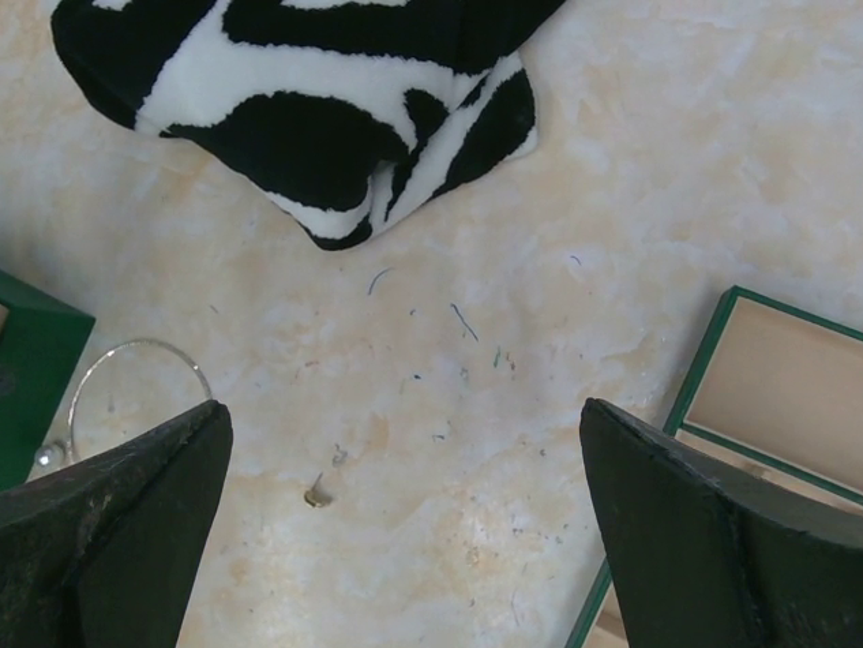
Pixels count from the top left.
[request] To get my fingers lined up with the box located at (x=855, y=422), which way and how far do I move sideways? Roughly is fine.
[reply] 20 cm right
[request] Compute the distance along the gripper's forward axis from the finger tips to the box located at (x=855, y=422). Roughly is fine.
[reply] roughly 6 cm
